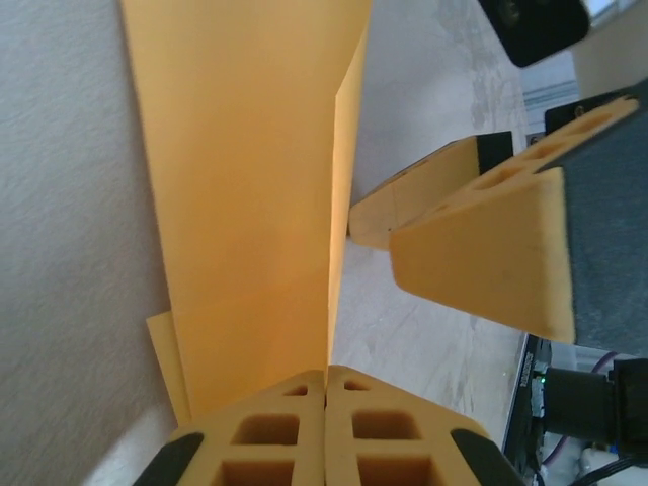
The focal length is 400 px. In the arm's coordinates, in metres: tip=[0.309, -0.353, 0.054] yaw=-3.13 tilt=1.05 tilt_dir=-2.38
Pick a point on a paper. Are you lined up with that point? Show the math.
Paper: at (239, 80)
Where the gripper would land if it went straight down: (255, 374)
Error right in the picture ≈ -0.010 m
Error up in the picture ≈ 0.083 m
Picture right, in the arm's axes = (cos(yaw), sin(yaw)) = (cos(-3.13), sin(-3.13)) = (-1.000, -0.012)
Picture up, in the arm's axes = (-sin(yaw), cos(yaw)) = (0.012, -1.000)
Move = error right · picture right + error up · picture up = -0.010 · (-1.000, -0.012) + 0.083 · (0.012, -1.000) = (0.011, -0.083) m
New position = tip + move = (0.309, -0.353) + (0.011, -0.083) = (0.320, -0.436) m
Distance to move = √(0.011² + (-0.083)²) = 0.084 m
Lined up (within 0.02 m)? 0.084 ≥ 0.02, so no
